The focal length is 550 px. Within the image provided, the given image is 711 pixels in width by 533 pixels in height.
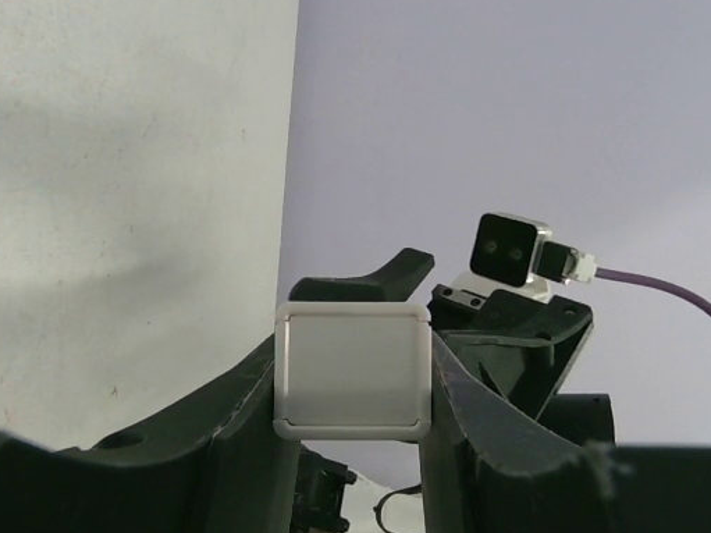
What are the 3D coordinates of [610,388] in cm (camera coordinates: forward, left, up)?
(78.4, -37.6, -18.1)

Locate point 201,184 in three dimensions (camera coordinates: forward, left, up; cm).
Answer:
(50.5, 14.0, 7.4)

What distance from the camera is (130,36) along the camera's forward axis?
0.368 m

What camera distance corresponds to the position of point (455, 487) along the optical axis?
0.070 m

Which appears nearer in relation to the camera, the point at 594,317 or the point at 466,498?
the point at 466,498

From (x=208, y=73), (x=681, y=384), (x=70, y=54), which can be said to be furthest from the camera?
(x=681, y=384)

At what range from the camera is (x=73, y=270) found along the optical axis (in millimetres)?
333

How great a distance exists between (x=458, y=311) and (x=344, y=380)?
0.227 metres

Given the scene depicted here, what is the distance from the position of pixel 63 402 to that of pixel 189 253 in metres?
0.188

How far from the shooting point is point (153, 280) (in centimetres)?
43.4

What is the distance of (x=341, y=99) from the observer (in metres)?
0.799

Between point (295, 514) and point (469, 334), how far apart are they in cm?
35.7

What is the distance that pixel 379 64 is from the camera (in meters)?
0.786

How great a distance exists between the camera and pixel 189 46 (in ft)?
1.487

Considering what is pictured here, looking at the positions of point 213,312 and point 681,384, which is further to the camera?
point 681,384

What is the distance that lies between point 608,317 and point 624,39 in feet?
1.275

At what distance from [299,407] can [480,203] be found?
0.719 metres

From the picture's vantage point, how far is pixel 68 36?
309 mm

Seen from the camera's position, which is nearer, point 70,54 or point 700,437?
point 70,54

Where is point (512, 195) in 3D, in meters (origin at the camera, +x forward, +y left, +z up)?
(0.779, -0.226, 0.102)

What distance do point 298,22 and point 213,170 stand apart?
1.244 feet

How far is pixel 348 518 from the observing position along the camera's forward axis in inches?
20.19

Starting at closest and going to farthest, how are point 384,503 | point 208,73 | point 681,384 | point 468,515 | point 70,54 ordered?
point 468,515 → point 70,54 → point 208,73 → point 384,503 → point 681,384
